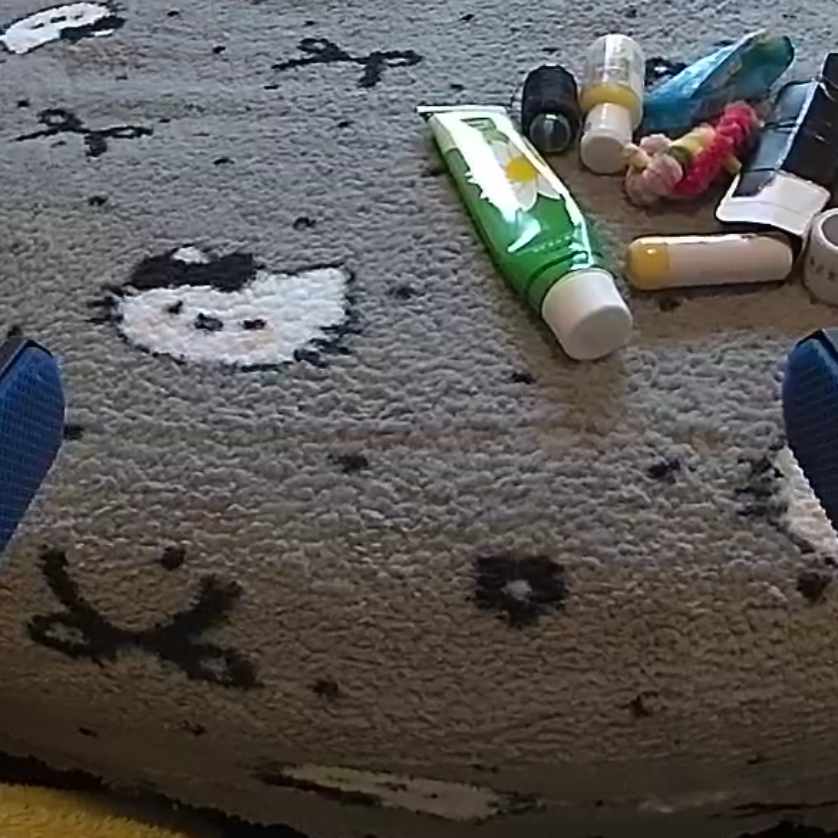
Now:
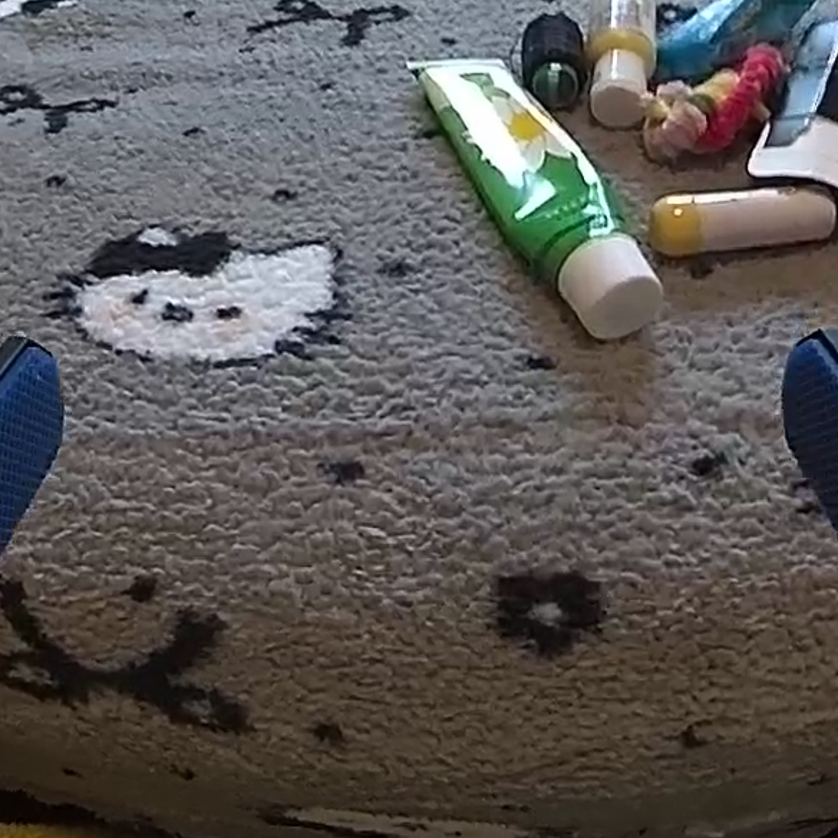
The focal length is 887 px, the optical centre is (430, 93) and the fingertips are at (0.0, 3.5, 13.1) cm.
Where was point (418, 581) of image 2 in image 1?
[409, 558]
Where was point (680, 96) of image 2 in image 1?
[661, 148]
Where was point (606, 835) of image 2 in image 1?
[567, 805]
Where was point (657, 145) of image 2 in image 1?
[638, 191]
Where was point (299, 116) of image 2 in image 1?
[318, 151]
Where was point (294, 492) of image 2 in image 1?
[307, 479]
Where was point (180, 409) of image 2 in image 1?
[209, 406]
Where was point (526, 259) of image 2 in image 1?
[516, 287]
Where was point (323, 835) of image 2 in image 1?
[313, 797]
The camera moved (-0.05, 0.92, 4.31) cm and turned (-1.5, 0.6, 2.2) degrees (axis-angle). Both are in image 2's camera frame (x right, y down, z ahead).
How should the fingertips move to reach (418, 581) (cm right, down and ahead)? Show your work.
Same point in image 1: (409, 558)
Lens distortion: large, but it mostly cancels out here
Corrected for the turn = (409, 558) rotated by (1.5, -0.6, -2.2) degrees = (417, 530)
Disparity in y = 530 − 581 = -51 px
Pixels from centre = 530 − 93 = 437 px
Depth = (focal length × move down − pixels from centre × move ahead) ÷ disparity = (887 × 0.92 − 437 × 4.31) ÷ (-51) = (816.04 − 1883.47) ÷ (-51) = -1067.43 ÷ (-51) = 20.9 cm
Right of the camera ≈ -0.3 cm
Down from the camera ≈ 13.0 cm
From the fingertips = (right, down, depth) − fingertips = (-0.3, 13.0, 20.9) − (0.0, 3.5, 13.1) = (-0.3, 9.5, 7.8) cm
Would the fingertips close on that exact spot? no
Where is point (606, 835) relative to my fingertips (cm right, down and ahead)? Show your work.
Same point in image 1: (567, 805)
Lens distortion: too large to triangulate
Depth ≈ 22.0 cm
Right of the camera ≈ 6.0 cm
Down from the camera ≈ 25.6 cm
From the fingertips = (right, down, depth) − fingertips = (6.0, 25.6, 22.0) − (0.0, 3.5, 13.1) = (6.0, 22.1, 8.9) cm
Would the fingertips close on that exact spot? no
